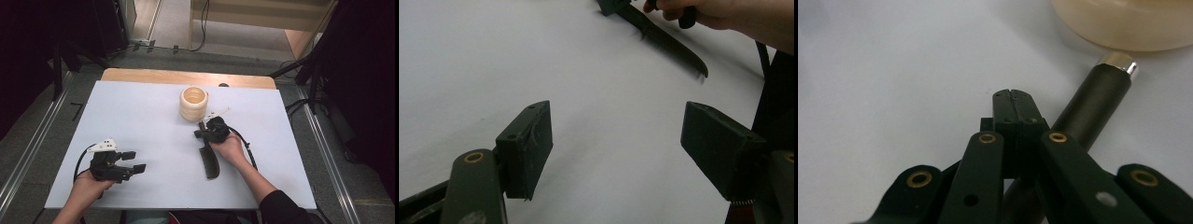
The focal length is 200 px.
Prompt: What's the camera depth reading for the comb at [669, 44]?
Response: About 28.8 cm from the camera.

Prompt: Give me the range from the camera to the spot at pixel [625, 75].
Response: It's 22.6 cm away.

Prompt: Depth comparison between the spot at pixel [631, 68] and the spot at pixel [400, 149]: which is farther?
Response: The spot at pixel [631, 68], it's more distant.

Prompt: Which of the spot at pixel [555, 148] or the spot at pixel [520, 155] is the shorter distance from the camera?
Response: The closer one is the spot at pixel [520, 155].

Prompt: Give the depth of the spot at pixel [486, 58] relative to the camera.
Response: About 17.1 cm from the camera.

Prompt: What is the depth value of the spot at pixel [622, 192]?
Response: It's 15.1 cm away.

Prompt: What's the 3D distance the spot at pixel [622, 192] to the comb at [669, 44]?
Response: Just about 22.6 cm.

